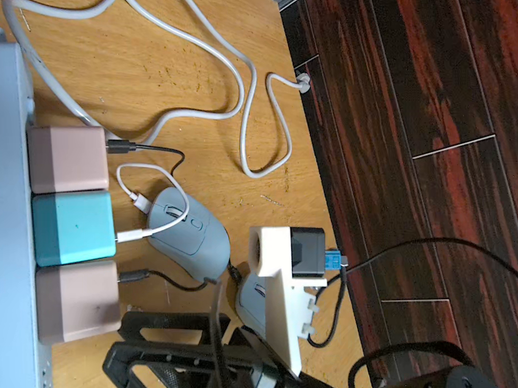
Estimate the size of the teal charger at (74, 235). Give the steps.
Actual span ≈ 3.9 cm
Edges: (71, 193), (76, 262)
Span in the image = √((76 - 71)² + (262 - 193)²) = 69 px
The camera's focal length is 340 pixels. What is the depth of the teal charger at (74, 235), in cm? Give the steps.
Distance = focal length · actual span / span in the image = 340 · 3.9 / 69 = 19.2 cm
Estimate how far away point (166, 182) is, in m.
0.34
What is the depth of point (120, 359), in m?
0.19
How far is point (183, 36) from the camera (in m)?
0.39
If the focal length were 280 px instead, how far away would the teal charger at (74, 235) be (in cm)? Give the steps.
Distance = focal length · actual span / span in the image = 280 · 3.9 / 69 = 15.8 cm
